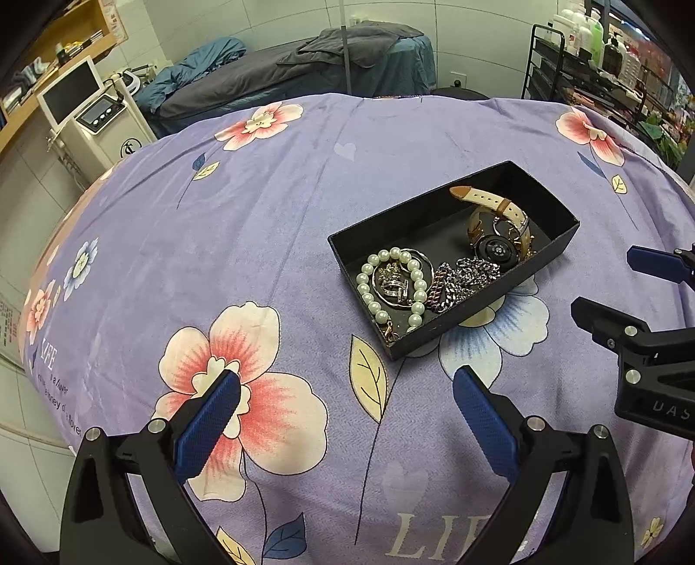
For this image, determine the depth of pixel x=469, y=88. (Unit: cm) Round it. 98
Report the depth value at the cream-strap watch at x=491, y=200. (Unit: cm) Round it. 16
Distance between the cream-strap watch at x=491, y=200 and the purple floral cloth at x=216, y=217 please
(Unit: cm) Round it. 29
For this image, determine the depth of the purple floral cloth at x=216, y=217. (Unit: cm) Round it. 28
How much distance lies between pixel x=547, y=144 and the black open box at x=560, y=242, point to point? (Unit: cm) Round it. 22
